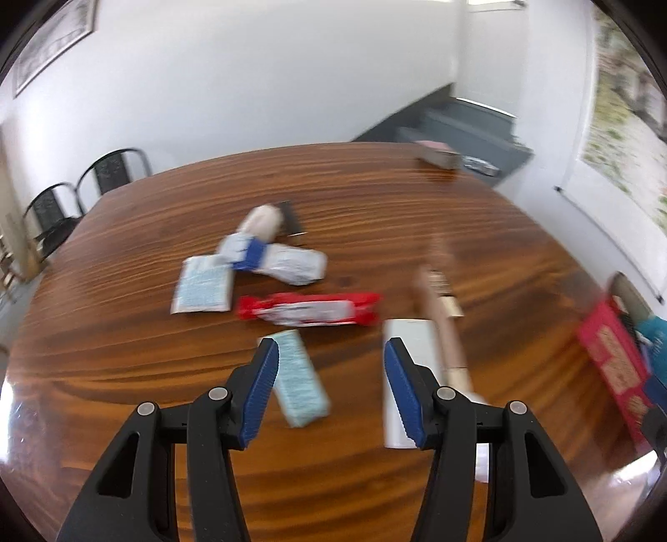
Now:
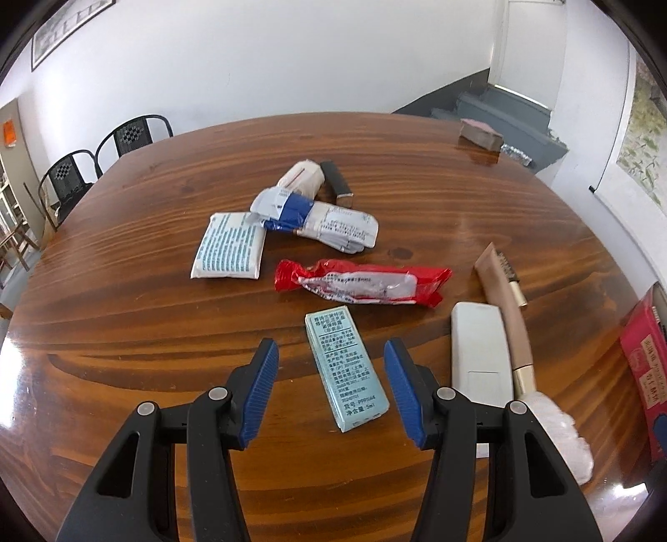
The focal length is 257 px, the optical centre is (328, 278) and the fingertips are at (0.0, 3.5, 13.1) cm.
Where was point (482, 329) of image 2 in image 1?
[413, 340]
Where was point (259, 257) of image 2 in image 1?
[228, 294]
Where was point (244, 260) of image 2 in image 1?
[216, 297]
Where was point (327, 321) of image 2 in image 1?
[281, 341]
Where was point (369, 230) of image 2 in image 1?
[316, 265]
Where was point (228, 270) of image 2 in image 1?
[203, 305]
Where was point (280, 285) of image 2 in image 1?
[243, 316]
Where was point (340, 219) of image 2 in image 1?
[290, 258]
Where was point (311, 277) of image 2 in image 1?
[266, 308]
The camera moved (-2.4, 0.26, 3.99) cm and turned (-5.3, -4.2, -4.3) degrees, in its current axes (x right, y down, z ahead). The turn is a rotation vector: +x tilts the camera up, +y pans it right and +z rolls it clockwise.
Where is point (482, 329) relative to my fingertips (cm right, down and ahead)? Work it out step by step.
In image 1: (413, 340)
Lens distortion: too large to triangulate
Estimated depth: about 14.3 cm
Right of the camera: about 10.0 cm
Down from the camera: about 3.3 cm
From the fingertips = (right, down, depth) - fingertips = (10.0, 3.3, 14.3) - (0.0, 3.5, 13.1) = (10.0, -0.2, 1.2) cm
Between the fingers? no
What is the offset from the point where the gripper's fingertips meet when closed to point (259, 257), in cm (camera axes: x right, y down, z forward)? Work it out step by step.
In image 1: (228, 294)
Lens distortion: too large to triangulate
Estimated depth: about 19.0 cm
Right of the camera = (x - centre x) * depth / focal length = (259 - 328) * 19.0 / 257 = -5.1 cm
Down from the camera = (y - centre y) * depth / focal length = (257 - 278) * 19.0 / 257 = -1.6 cm
From the fingertips = (right, down, depth) - fingertips = (-5.1, -1.6, 19.0) - (0.0, 3.5, 13.1) = (-5.1, -5.1, 5.9) cm
Between the fingers? no
